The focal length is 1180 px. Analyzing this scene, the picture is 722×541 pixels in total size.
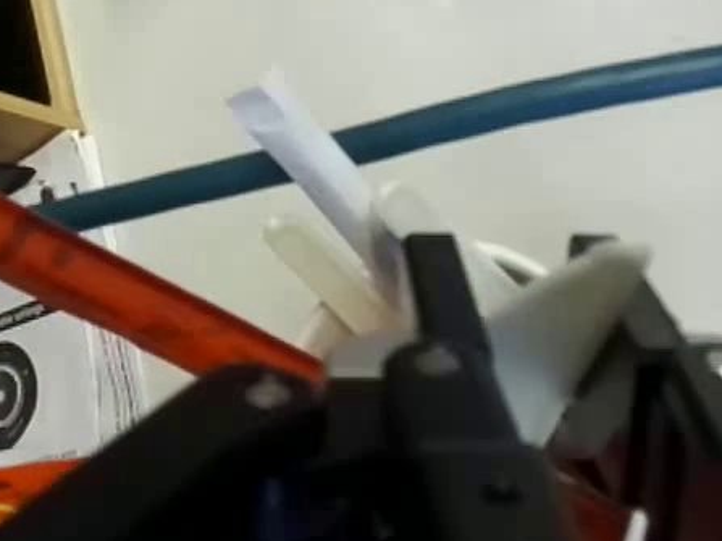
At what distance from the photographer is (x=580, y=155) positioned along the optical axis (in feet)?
1.176

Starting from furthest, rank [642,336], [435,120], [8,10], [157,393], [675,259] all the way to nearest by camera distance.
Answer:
[8,10] > [157,393] > [675,259] > [435,120] > [642,336]

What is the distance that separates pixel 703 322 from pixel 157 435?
24.7 centimetres

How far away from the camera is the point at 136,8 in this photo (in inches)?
18.72

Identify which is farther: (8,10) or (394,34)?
(8,10)

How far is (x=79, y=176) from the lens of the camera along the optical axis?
47.1 centimetres

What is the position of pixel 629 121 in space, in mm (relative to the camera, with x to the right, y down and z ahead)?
(78, -44, 351)

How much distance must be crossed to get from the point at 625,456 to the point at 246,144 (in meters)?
0.304

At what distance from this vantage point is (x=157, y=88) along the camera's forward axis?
0.463 metres

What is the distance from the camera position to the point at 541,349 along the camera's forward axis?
15.4 cm

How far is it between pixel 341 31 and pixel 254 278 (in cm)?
9.3

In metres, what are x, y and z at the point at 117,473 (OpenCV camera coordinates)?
(-0.022, 0.018, 0.106)

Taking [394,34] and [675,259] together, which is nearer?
[675,259]

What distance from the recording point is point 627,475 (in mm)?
145

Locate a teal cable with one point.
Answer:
(625, 88)

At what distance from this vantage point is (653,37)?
35.0cm

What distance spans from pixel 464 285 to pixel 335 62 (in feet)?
0.910

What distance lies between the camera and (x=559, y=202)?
0.360 metres
